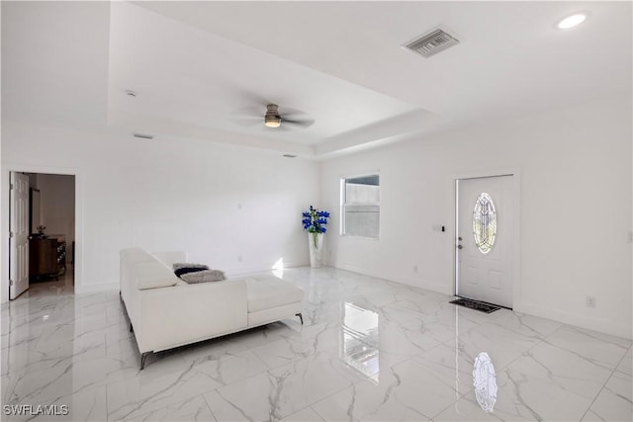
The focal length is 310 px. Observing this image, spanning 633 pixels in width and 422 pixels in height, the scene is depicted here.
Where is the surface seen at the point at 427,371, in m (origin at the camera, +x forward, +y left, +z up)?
(2.52, -0.92, -1.32)

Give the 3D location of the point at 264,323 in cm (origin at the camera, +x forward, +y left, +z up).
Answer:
(324, 55, -119)

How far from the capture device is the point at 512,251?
13.4ft

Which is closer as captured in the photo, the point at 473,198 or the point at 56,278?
the point at 473,198

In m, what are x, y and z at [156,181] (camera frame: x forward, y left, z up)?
(5.51, 2.88, 0.54)

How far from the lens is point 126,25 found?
2.31 meters

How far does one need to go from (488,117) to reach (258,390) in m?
4.10

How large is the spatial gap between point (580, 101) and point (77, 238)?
23.2 feet

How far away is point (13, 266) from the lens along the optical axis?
4457mm

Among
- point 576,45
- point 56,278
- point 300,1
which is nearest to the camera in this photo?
point 300,1

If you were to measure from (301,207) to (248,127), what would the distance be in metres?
2.62

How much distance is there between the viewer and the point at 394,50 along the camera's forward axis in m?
2.37

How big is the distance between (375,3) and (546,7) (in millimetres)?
1064

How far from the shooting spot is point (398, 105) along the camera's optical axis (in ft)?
13.6

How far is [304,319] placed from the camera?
146 inches

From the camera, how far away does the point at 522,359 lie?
107 inches

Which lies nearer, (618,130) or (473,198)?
(618,130)

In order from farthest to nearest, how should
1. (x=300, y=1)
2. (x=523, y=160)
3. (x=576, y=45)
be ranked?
(x=523, y=160) → (x=576, y=45) → (x=300, y=1)

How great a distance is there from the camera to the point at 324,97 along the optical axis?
3.84 m

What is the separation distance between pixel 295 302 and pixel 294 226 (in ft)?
12.6

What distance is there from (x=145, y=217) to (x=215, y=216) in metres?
1.22

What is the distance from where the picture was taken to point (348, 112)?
14.5 ft

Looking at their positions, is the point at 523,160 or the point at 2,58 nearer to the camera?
the point at 2,58
